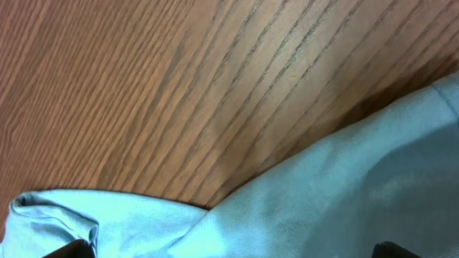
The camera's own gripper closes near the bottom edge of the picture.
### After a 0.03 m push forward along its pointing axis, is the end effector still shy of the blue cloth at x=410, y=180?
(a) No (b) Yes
b

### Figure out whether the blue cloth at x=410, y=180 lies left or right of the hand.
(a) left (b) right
b

